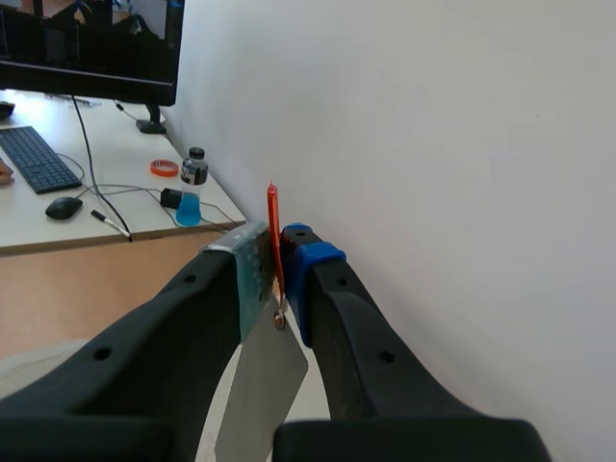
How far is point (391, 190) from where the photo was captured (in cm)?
75.0

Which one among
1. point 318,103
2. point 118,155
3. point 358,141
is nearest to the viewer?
point 358,141

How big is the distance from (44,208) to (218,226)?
0.437 metres

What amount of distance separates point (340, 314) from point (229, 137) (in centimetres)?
122.7

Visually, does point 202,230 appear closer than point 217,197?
Yes

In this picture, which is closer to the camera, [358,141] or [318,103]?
[358,141]

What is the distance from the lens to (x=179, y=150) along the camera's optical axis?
1511 mm

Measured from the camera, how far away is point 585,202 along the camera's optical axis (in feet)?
1.636

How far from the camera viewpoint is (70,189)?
1.044 m

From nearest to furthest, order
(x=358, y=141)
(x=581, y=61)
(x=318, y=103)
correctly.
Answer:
(x=581, y=61), (x=358, y=141), (x=318, y=103)

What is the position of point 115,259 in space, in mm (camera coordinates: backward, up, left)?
(-887, -73, 471)

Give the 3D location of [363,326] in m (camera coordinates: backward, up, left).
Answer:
(-0.073, -0.019, -0.010)

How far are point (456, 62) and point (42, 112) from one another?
4.809ft

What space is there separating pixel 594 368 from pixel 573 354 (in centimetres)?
2.8

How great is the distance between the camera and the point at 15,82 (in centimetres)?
108.0

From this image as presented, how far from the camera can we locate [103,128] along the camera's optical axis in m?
1.416

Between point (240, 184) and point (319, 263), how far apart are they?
115.2cm

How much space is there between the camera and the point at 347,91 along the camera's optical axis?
0.804m

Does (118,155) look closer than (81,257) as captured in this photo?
No

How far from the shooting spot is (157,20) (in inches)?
46.25

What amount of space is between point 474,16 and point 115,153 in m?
1.165

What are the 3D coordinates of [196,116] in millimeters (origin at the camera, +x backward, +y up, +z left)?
(-1411, 421, 439)

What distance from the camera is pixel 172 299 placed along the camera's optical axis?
80 millimetres
